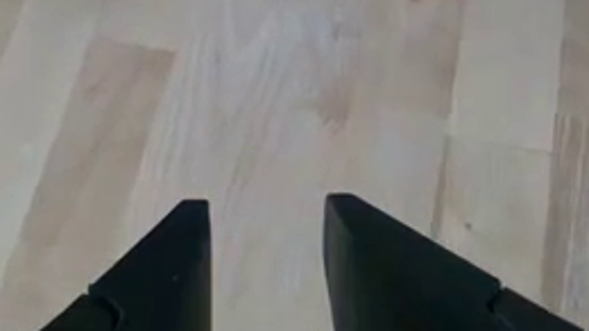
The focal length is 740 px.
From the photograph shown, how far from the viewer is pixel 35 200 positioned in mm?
353

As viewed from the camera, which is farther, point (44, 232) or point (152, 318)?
point (44, 232)

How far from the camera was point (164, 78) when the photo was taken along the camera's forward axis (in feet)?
1.229

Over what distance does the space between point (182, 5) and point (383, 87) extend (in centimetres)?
11.6

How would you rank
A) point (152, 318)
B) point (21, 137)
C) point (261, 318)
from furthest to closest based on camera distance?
point (21, 137)
point (261, 318)
point (152, 318)

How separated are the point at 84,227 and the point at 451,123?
18.3 cm

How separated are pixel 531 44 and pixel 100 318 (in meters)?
0.344

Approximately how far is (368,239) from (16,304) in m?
0.286

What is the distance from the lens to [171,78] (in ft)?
1.229

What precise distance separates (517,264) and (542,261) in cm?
1.0

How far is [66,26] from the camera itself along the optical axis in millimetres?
388

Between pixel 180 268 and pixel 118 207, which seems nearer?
pixel 180 268

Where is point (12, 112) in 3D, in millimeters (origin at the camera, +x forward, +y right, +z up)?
(370, -149, 27)

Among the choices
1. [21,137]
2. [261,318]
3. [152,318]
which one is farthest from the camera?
[21,137]

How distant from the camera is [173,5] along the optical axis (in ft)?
1.282

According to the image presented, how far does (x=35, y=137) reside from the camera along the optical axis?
0.365 meters

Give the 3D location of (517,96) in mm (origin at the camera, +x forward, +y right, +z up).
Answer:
(367, 105, 34)

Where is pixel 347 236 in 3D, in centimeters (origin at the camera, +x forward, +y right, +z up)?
(9.4, 0.6, -0.9)

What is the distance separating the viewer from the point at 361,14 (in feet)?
1.263

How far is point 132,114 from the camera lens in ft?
1.208

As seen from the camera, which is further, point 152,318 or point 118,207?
point 118,207

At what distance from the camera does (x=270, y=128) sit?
364 millimetres
